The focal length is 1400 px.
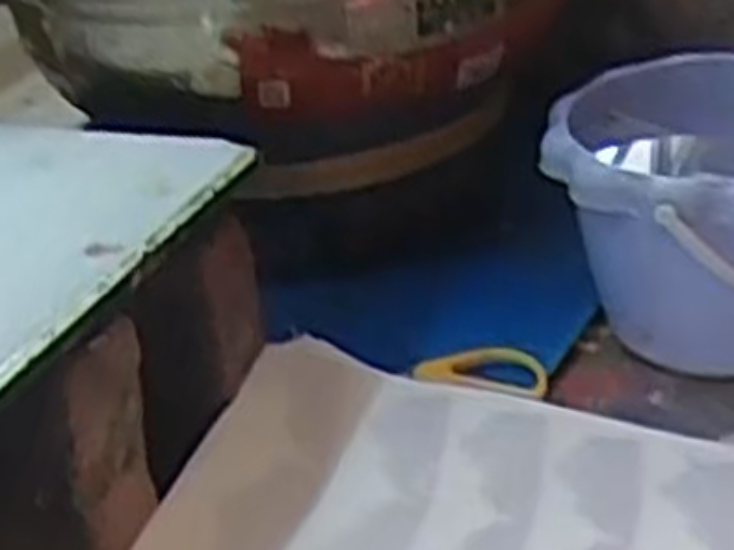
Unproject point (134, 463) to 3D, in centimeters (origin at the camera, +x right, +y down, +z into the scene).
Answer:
(-9.0, 7.3, 54.3)

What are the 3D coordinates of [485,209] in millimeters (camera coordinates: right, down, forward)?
(65, -36, 761)

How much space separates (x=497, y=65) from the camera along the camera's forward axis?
0.70 metres

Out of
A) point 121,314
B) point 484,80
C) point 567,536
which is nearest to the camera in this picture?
point 121,314

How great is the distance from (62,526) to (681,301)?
28.4 centimetres

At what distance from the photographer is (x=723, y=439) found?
624 millimetres

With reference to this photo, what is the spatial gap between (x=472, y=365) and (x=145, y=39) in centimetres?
21.6

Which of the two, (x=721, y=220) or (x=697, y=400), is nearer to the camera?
(x=721, y=220)

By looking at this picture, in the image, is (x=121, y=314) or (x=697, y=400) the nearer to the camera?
(x=121, y=314)

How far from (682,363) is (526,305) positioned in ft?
0.34

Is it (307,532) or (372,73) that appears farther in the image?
(372,73)

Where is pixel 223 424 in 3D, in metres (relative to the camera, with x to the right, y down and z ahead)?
(-0.062, 0.064, 0.604)

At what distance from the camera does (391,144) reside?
2.324 feet

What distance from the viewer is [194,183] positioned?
1.881ft

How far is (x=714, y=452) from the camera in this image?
0.62 metres

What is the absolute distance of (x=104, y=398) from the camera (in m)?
0.52

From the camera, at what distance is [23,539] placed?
1.796 feet

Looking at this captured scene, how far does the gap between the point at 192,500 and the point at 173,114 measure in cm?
19.5

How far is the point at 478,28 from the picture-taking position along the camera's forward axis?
0.66 metres

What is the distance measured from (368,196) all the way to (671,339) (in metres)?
0.18

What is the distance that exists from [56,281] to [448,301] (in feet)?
0.90

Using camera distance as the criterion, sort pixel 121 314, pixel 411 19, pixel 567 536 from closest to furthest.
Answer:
1. pixel 121 314
2. pixel 567 536
3. pixel 411 19

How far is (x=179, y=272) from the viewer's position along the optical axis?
1.832 feet
